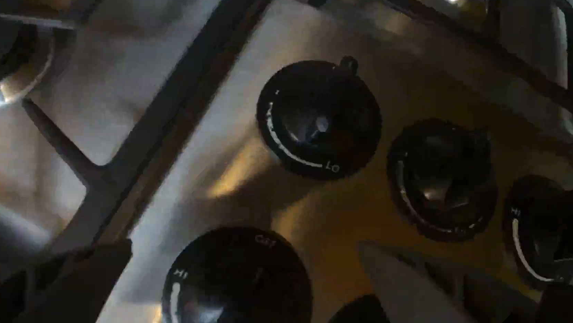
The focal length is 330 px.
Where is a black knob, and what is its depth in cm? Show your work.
Pixel: (238, 302)
Edge pixels: (161, 304), (312, 304)
Size in pixels = 312 - 161 = 151 px
Physical size ≈ 6.8 cm
Depth = focal length × physical size / size in pixels = 330 × 6.8 / 151 = 14.9 cm
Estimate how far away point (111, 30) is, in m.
0.21
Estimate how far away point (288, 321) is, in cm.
14.3
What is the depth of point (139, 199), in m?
0.16
